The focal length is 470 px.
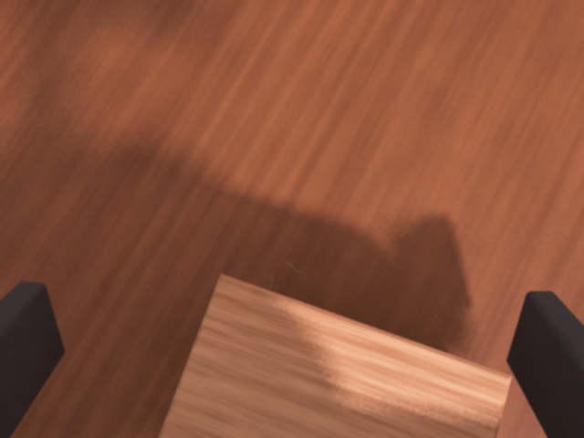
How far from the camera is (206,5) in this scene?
6.71 inches

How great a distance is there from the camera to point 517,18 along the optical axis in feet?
0.508

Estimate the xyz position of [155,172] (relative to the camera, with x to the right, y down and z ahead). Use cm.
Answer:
(-4.6, -1.6, 15.7)

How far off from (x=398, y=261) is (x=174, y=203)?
7.4 centimetres

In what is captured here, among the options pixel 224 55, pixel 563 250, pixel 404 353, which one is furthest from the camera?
pixel 224 55

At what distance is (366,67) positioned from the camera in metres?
0.157

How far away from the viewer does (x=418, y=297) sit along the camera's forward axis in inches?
5.42

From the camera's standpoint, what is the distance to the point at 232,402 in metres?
0.089

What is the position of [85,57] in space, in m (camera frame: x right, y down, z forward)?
(-0.076, -0.060, 0.171)

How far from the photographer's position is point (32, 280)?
15.3 cm

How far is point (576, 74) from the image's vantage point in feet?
0.485

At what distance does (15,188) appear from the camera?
0.531 feet

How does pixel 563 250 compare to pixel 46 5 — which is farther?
pixel 46 5

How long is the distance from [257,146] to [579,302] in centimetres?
10.7

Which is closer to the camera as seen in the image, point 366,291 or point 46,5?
point 366,291

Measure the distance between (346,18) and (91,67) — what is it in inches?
3.68

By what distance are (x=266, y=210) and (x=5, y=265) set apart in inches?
3.53
